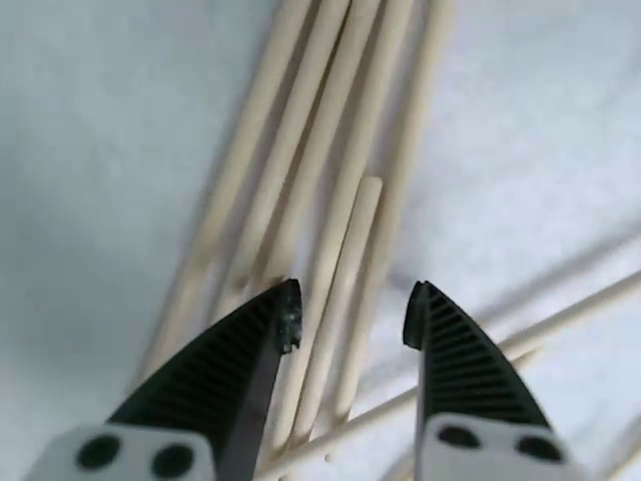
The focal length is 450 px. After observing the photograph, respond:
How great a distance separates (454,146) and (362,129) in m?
0.03

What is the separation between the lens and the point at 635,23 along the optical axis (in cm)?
11.1

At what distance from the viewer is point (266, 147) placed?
120 mm

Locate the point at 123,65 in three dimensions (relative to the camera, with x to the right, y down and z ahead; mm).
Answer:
(-48, -42, 114)

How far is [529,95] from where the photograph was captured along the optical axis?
0.383 ft

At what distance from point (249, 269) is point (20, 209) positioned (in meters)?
0.07

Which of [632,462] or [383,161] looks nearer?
[383,161]

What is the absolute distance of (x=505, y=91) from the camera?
116 millimetres

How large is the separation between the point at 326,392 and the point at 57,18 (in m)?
0.13

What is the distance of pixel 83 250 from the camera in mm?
131

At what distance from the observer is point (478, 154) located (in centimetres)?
12.2

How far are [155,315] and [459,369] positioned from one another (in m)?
0.09

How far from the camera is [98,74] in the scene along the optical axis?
115 millimetres

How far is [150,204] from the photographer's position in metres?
0.13

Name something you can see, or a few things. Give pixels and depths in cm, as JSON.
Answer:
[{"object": "wooden chopsticks", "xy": [343, 201], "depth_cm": 12.5}]

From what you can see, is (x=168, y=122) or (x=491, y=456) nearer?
(x=491, y=456)

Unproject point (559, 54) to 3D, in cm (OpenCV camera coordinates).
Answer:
(6.1, -4.5, 11.3)

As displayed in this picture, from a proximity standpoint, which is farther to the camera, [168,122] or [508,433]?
[168,122]
